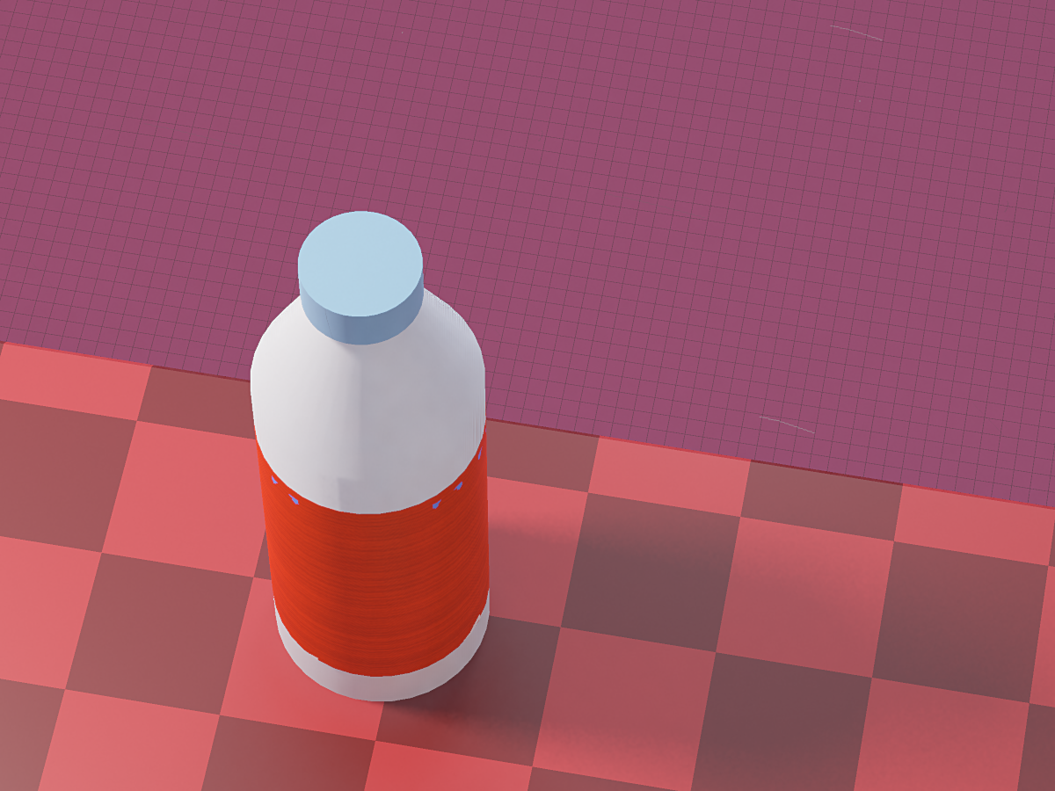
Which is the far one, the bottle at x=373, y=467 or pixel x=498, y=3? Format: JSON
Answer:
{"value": "pixel x=498, y=3"}
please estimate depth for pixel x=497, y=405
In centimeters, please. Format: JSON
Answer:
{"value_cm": 226}
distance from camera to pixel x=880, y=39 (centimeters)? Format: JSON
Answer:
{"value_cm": 238}
